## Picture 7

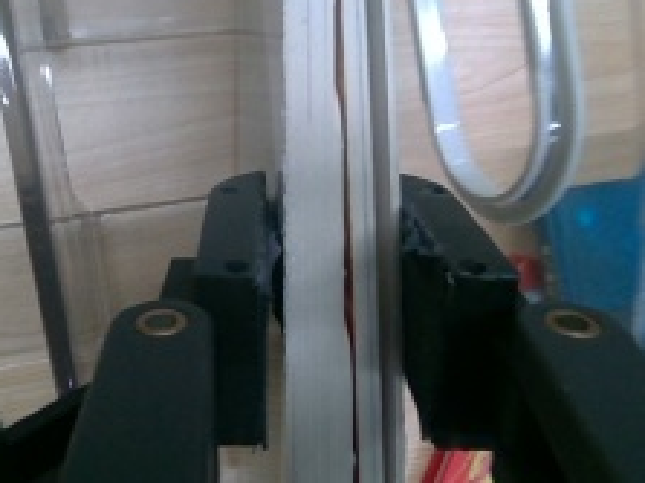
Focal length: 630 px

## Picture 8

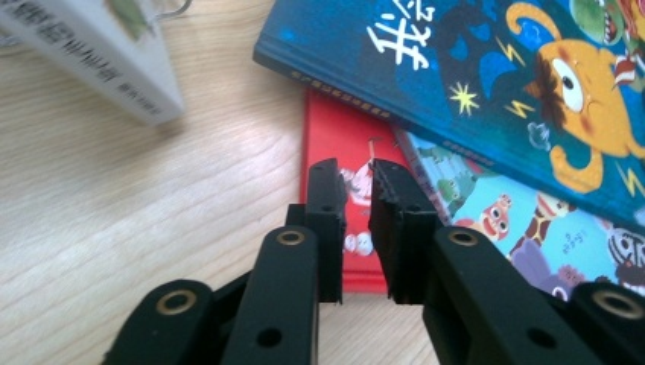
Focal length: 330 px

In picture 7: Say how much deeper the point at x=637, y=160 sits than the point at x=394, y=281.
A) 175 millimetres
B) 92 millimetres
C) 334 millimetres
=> A
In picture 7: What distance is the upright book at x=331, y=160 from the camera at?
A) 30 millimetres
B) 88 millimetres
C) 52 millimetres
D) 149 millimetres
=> B
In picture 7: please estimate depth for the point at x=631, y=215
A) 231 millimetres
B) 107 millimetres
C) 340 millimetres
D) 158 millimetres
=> A
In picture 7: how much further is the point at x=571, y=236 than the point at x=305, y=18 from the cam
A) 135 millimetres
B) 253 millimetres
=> A
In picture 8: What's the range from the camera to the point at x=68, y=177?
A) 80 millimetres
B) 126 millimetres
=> B
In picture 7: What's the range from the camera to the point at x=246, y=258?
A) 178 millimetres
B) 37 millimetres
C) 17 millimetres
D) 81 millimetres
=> D
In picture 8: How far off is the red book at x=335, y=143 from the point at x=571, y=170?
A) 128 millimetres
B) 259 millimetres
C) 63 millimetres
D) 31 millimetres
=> A
